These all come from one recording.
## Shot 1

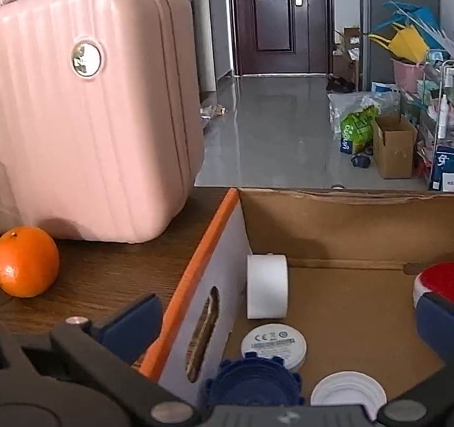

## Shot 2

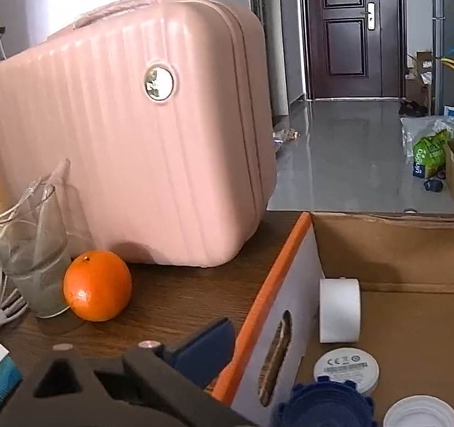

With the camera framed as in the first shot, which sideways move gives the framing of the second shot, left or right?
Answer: Left.
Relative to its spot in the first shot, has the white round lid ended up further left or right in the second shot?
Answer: Right.
